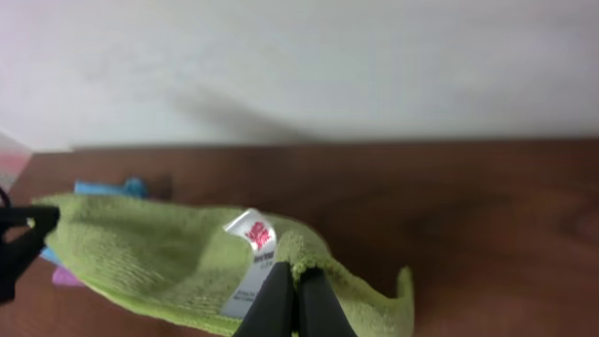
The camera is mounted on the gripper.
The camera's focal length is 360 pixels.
Report the depth value at the spot at pixel (202,101). (in inches)
=> 20.7 inches.
In this picture, how far from the camera is the spot at pixel (213,174) (inches)?
=> 21.5 inches.
dist the spot at pixel (114,12) to the spot at pixel (202,101) (inches)?
=> 6.2 inches.
Estimate how far from the lens the spot at pixel (227,100) is. (in inches)
=> 19.9 inches.
i need the depth for the spot at pixel (548,20)
(in inches)
=> 11.1 inches.
